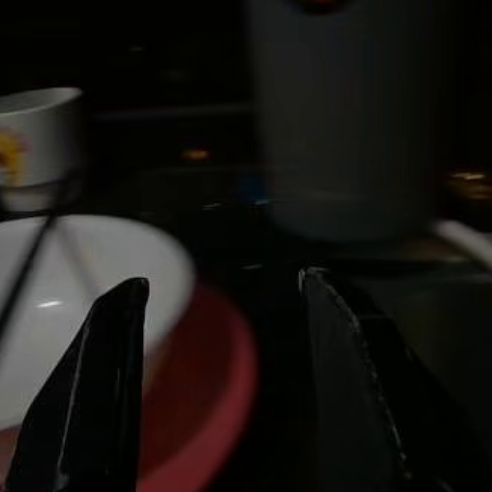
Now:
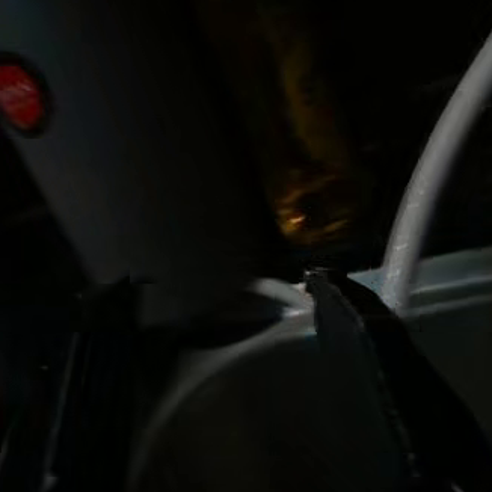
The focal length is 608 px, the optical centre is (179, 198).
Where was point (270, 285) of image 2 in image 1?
[454, 228]
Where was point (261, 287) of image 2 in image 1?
[444, 228]
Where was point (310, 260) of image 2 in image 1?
[489, 212]
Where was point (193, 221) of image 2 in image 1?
[416, 146]
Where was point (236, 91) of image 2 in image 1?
[476, 33]
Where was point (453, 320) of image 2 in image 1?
out of view
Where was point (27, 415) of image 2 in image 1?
on the gripper
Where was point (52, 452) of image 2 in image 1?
on the gripper
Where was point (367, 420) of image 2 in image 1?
on the gripper
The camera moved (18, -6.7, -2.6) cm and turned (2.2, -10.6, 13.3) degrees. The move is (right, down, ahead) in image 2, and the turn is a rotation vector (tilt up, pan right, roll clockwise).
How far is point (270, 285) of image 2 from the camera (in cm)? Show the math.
In image 1: (454, 228)
Lens distortion: small
With the camera's turn undone = (454, 228) rotated by (-2.2, 10.6, -13.3) degrees = (605, 171)
Shift in x = 605 - 270 = 335 px
Pixels from centre = 605 - 179 = 426 px
Depth = (focal length · move right - pixels from centre · move ahead) / shift = (608 · 18 - 426 · (-2.6)) / 335 = (10944 - (-1107.6)) / 335 = 12051.6 / 335 = 36.0 cm
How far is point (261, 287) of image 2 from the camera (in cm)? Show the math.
In image 1: (444, 228)
Lens distortion: small
With the camera's turn undone = (444, 228) rotated by (-2.2, 10.6, -13.3) degrees = (593, 173)
Shift in x = 593 - 261 = 332 px
Pixels from centre = 593 - 179 = 414 px
Depth = (focal length · move right - pixels from centre · move ahead) / shift = (608 · 18 - 414 · (-2.6)) / 332 = (10944 - (-1076.4)) / 332 = 12020.4 / 332 = 36.2 cm
